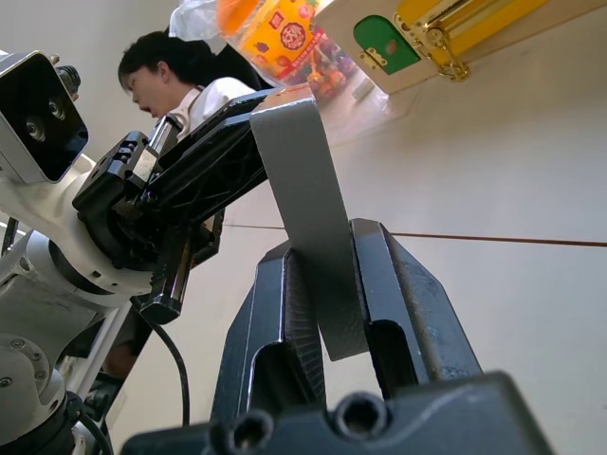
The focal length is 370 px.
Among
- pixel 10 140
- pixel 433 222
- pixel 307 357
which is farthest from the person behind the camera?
pixel 433 222

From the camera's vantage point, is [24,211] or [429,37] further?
[429,37]

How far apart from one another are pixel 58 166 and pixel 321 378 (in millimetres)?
142

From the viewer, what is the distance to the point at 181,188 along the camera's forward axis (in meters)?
0.146

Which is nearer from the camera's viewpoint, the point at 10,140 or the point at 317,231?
the point at 317,231

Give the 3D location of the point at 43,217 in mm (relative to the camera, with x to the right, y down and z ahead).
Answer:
(-108, -3, 151)

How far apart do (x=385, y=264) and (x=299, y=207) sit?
0.084 ft

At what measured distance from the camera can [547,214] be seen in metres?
0.214

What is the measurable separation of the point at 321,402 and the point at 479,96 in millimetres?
321

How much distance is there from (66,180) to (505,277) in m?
0.230

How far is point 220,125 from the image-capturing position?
0.136m

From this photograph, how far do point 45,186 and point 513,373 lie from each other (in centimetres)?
22.8

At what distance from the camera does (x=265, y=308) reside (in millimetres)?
73

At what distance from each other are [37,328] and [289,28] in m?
0.491

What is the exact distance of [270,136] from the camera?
0.085 meters

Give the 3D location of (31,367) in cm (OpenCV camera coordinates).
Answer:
(-14.7, 7.6, 19.7)

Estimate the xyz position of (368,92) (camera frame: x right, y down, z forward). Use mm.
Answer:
(85, -176, 488)

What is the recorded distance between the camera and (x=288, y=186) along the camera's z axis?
0.287ft

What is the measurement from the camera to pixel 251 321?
0.071 metres

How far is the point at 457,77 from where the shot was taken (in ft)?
1.143

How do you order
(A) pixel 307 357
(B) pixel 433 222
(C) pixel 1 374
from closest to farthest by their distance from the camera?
(A) pixel 307 357, (C) pixel 1 374, (B) pixel 433 222

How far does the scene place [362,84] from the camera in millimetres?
488

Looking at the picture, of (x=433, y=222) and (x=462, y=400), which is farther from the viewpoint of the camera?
(x=433, y=222)
